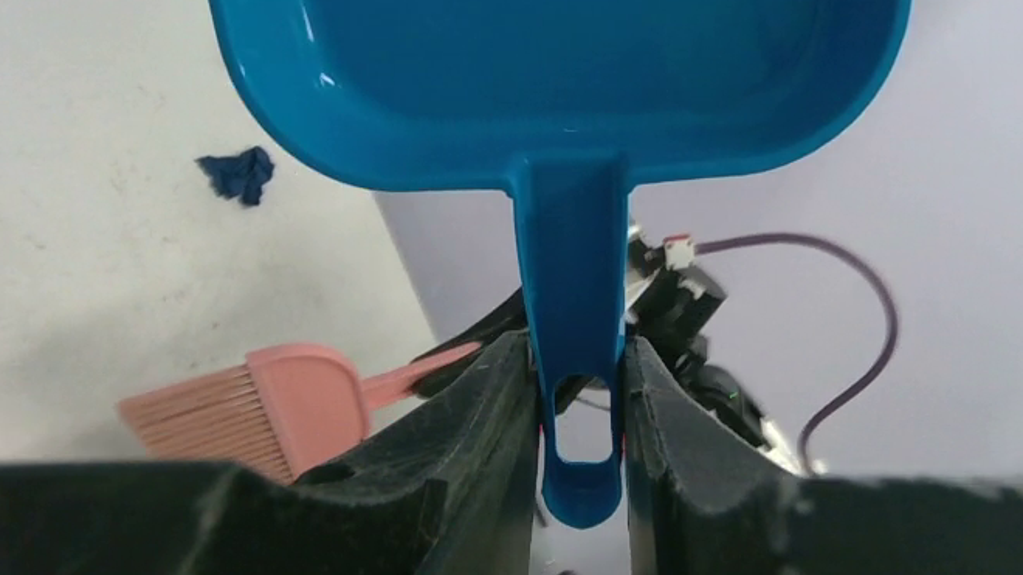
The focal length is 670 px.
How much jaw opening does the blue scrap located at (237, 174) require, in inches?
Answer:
2.3in
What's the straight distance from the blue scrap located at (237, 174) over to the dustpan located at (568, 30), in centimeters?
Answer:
56.1cm
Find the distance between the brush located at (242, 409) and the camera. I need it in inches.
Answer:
14.0in
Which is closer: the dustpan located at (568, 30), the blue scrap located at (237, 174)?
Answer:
the dustpan
